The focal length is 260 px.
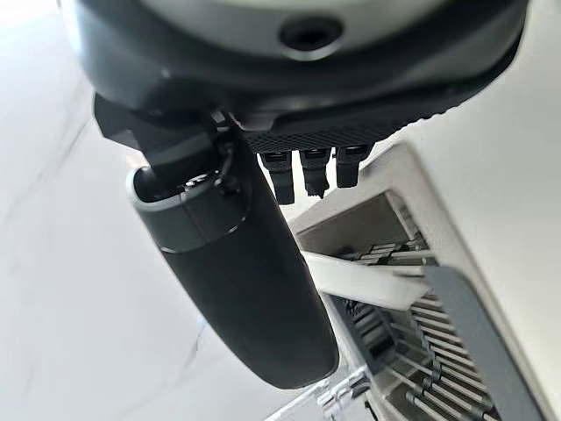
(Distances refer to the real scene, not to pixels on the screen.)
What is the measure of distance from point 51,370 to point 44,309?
112mm

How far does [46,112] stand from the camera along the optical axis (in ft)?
1.739

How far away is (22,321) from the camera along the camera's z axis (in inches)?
18.94

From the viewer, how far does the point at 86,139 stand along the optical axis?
0.536 metres

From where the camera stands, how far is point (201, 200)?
0.170ft

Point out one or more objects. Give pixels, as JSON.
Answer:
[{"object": "dish", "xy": [358, 278]}]

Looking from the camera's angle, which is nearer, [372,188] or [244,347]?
[244,347]

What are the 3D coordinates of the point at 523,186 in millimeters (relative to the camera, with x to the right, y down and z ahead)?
(81, -12, 88)

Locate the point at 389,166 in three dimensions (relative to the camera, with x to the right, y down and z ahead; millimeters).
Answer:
(58, -29, 141)

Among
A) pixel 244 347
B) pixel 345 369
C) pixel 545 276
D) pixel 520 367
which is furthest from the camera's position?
pixel 345 369

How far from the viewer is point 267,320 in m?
0.063

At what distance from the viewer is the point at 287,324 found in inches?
2.55

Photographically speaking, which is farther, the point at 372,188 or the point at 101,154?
the point at 101,154

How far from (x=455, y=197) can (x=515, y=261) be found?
0.033 metres

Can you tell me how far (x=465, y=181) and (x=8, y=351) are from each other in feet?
2.365

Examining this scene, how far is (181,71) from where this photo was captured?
0.043 m

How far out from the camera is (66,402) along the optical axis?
1.565 feet

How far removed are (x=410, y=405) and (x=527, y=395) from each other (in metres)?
0.299
